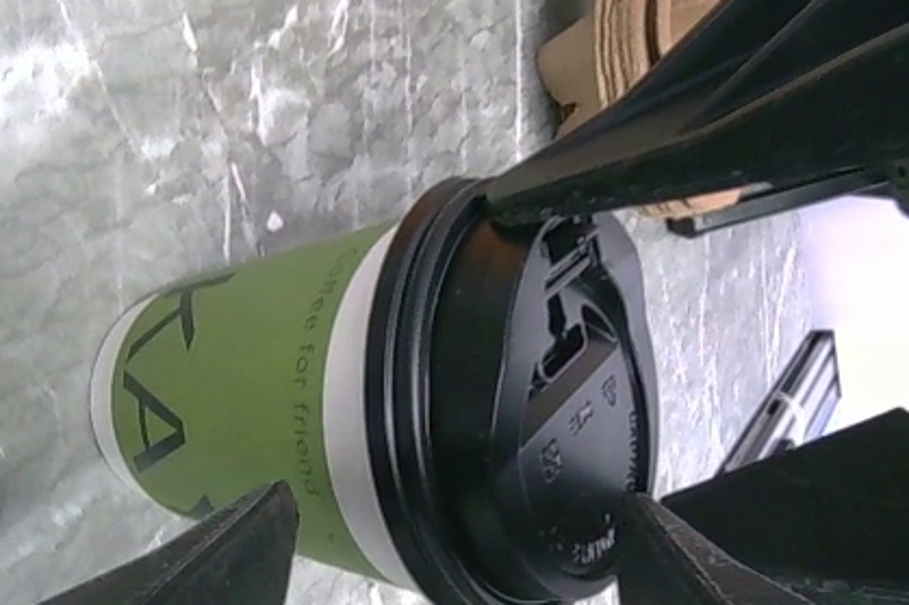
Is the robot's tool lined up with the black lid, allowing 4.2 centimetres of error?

yes

